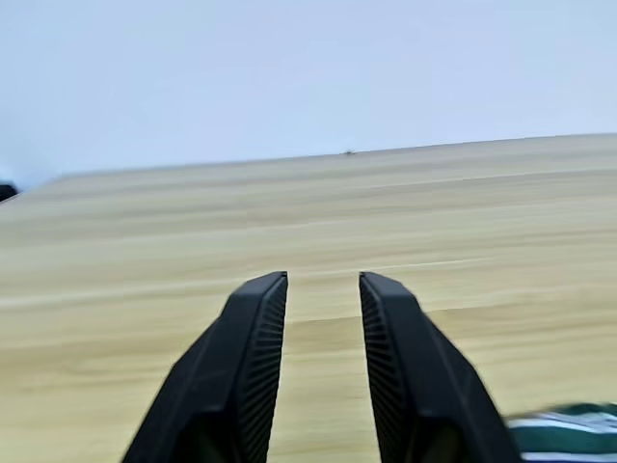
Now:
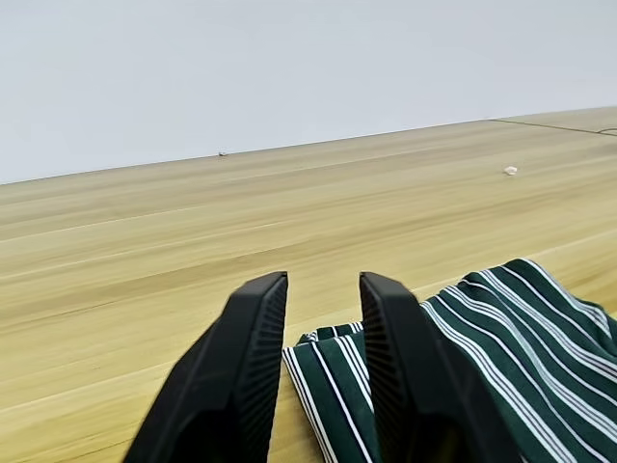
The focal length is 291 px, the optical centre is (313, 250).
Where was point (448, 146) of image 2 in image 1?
out of view
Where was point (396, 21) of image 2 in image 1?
[599, 22]
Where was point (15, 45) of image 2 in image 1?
[178, 51]
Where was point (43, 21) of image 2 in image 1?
[207, 26]
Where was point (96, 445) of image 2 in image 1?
out of view
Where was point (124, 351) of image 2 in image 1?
out of view
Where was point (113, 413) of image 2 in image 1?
out of view
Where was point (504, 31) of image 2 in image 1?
out of view
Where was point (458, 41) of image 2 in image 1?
out of view
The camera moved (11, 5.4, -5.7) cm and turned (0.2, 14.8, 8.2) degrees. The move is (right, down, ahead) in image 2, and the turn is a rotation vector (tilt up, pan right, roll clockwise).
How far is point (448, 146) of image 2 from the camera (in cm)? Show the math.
Same point in image 1: out of view, so can't triangulate
Estimated depth ≈ 66.8 cm
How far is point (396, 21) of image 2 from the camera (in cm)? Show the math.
Same point in image 1: (599, 22)
Lens distortion: too large to triangulate
Estimated depth ≈ 63.1 cm
